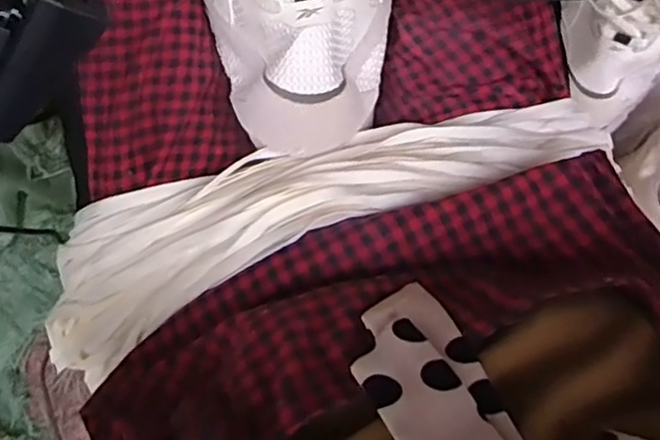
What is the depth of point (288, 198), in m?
0.358
